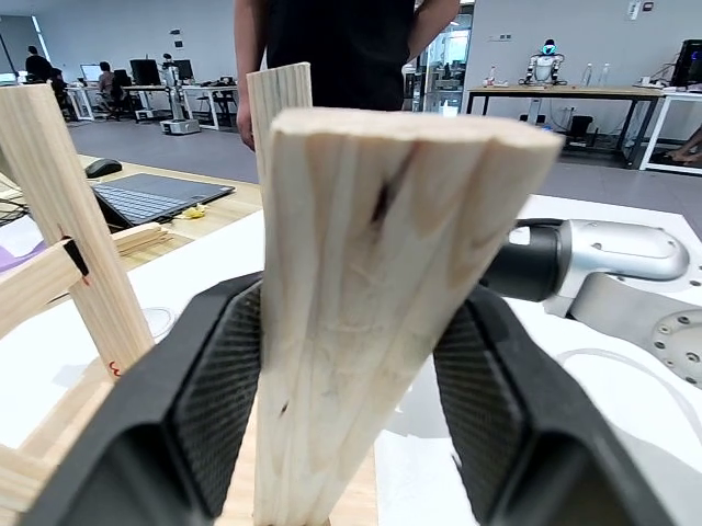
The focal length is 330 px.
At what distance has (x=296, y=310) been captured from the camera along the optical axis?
7.2 centimetres

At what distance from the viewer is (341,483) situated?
118mm

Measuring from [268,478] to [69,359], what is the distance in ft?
1.073

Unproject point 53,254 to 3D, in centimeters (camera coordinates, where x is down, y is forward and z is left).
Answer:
(-0.9, 18.3, 16.4)

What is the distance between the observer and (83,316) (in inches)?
9.13

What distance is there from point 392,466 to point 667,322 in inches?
7.34

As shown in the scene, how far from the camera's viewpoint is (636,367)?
31.1cm

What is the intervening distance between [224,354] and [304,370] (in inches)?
0.97

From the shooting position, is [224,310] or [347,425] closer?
[224,310]

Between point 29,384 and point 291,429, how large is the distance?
347 millimetres

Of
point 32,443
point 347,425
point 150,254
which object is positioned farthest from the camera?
point 150,254

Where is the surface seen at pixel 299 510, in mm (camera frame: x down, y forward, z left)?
(92, 128, 19)

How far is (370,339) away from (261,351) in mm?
29

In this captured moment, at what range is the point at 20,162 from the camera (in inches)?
6.80

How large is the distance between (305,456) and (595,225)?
20.0 centimetres

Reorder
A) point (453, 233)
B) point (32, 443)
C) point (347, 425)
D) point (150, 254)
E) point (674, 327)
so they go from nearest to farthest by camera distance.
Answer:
point (453, 233), point (347, 425), point (674, 327), point (32, 443), point (150, 254)

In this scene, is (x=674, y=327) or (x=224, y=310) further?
(x=674, y=327)

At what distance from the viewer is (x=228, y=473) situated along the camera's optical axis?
2.77 inches

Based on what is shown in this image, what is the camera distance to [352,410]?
0.308 ft

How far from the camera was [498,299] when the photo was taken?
0.072 metres

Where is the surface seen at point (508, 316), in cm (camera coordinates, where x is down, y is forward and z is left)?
(0.9, 6.8, -3.3)

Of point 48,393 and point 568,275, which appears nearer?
point 568,275

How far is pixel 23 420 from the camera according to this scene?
10.57 inches
